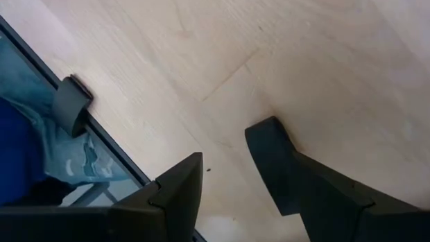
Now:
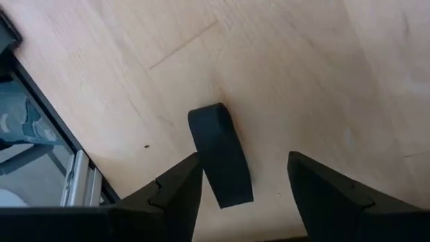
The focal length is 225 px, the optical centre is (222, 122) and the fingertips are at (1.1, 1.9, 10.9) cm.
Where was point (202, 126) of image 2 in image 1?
[259, 140]
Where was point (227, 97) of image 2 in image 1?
[277, 110]
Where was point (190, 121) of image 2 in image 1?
[247, 137]
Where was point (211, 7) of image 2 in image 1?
[251, 38]
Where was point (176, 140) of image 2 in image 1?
[236, 160]
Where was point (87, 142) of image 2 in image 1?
[152, 174]
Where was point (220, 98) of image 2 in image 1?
[270, 112]
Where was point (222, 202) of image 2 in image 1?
[283, 210]
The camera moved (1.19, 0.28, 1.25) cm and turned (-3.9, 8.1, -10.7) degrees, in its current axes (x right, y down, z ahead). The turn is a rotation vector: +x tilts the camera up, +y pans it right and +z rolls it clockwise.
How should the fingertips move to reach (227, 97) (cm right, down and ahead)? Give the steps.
Same point in image 1: (277, 110)
Lens distortion: small
Without the rotation = (277, 110) rotated by (3.9, -8.1, 10.7) degrees = (247, 102)
Parallax in x = 247 - 227 = 20 px
Pixels from centre = 247 - 222 = 25 px
Depth = (focal length * move right - pixels from centre * move ahead) / parallax = (225 * 1.19 - 25 * 1.25) / 20 = (267.75 - 31.25) / 20 = 236.5 / 20 = 11.8 cm
Right of the camera = (x - centre x) * depth / focal length = (227 - 222) * 11.8 / 225 = 0.3 cm
Down from the camera = (y - centre y) * depth / focal length = (97 - 122) * 11.8 / 225 = -1.3 cm
From the fingertips = (right, down, depth) - fingertips = (0.3, -1.3, 11.8) - (1.1, 1.9, 10.9) = (-0.8, -3.2, 0.9) cm
Would closing now pinch that exact spot? no
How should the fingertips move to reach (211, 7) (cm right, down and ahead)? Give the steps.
Same point in image 1: (251, 38)
Lens distortion: small
Without the rotation = (251, 38) rotated by (3.9, -8.1, 10.7) degrees = (236, 25)
Parallax in x = 236 - 211 = 25 px
Pixels from centre = 236 - 222 = 14 px
Depth = (focal length * move right - pixels from centre * move ahead) / parallax = (225 * 1.19 - 14 * 1.25) / 25 = (267.75 - 17.5) / 25 = 250.25 / 25 = 10.0 cm
Right of the camera = (x - centre x) * depth / focal length = (211 - 222) * 10.0 / 225 = -0.5 cm
Down from the camera = (y - centre y) * depth / focal length = (7 - 122) * 10.0 / 225 = -5.1 cm
From the fingertips = (right, down, depth) - fingertips = (-0.5, -5.1, 10.0) - (1.1, 1.9, 10.9) = (-1.6, -7.0, -0.9) cm
Would closing now pinch that exact spot? no
